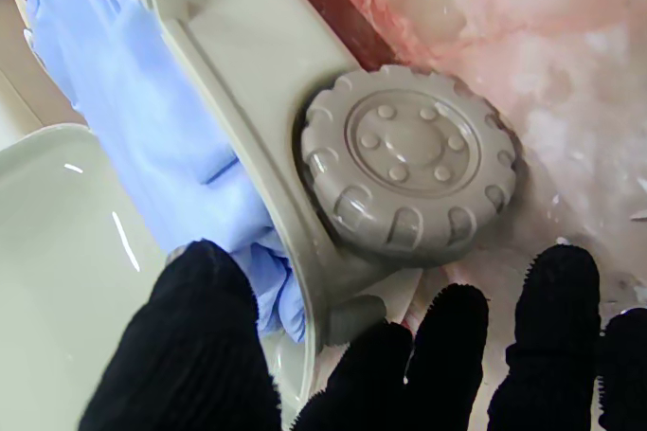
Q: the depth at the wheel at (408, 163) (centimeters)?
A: The wheel at (408, 163) has a depth from the camera of 12.7 cm.
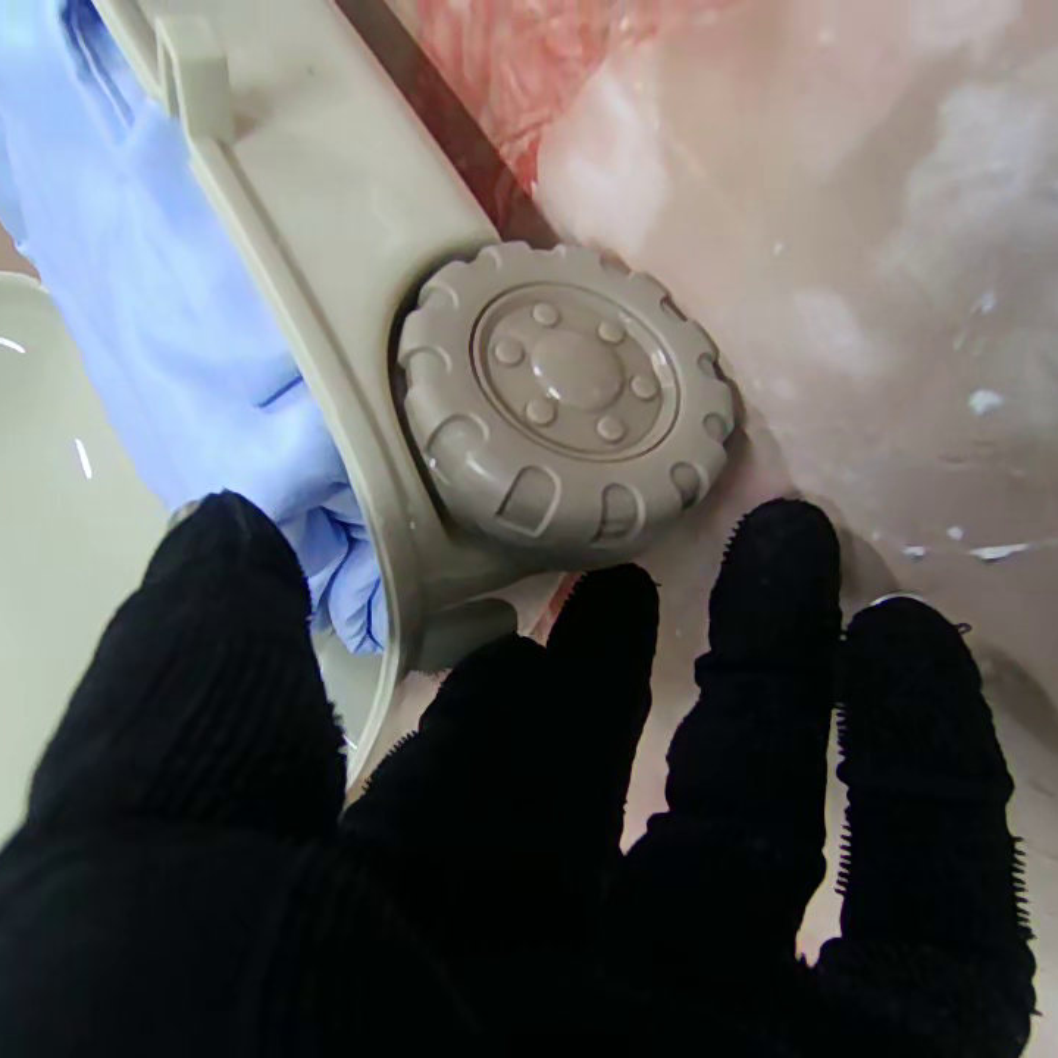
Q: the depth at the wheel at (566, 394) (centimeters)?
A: The wheel at (566, 394) has a depth from the camera of 12.5 cm.
